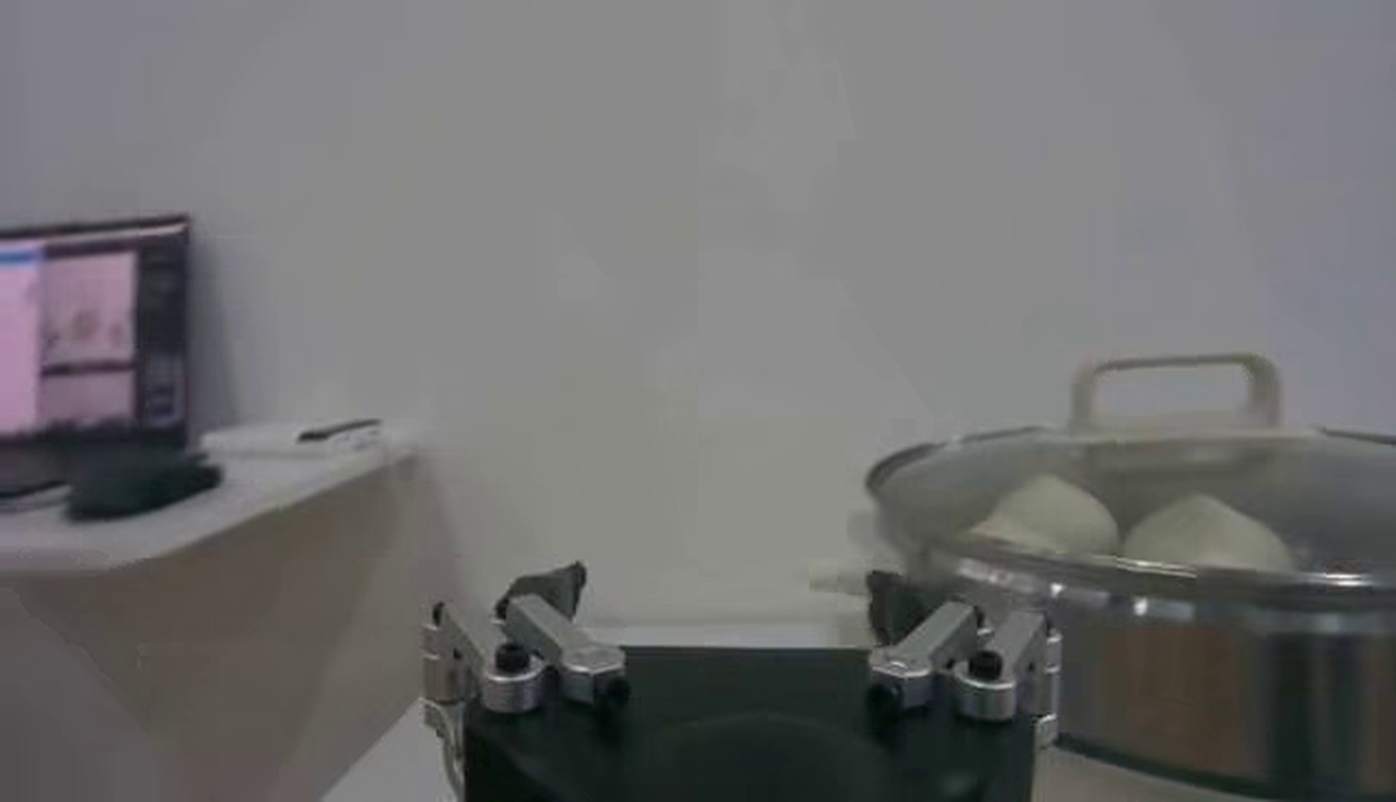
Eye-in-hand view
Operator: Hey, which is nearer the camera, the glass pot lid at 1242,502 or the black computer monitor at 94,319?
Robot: glass pot lid
